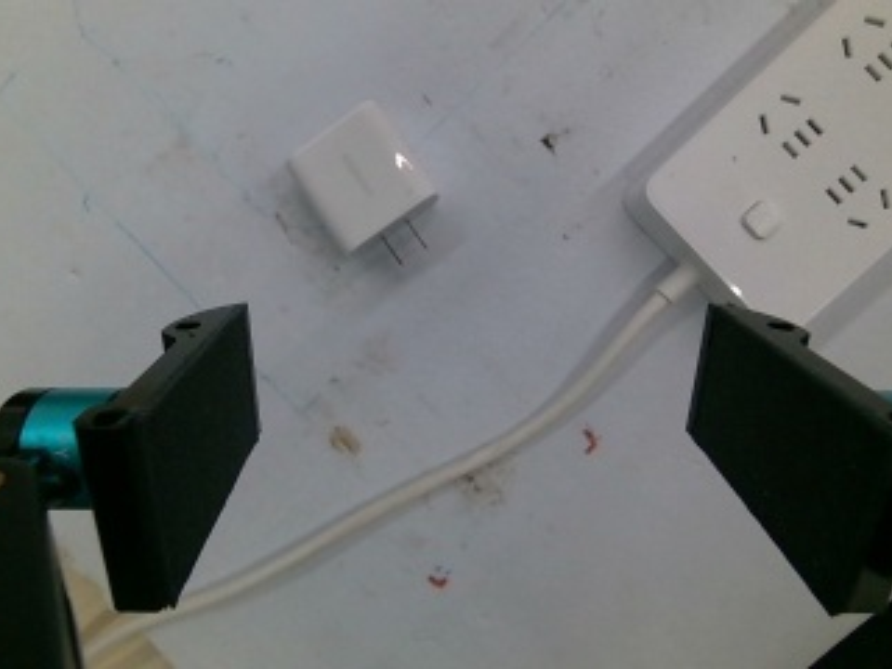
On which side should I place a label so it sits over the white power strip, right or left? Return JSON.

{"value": "right"}

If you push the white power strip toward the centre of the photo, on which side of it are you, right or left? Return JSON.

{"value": "right"}

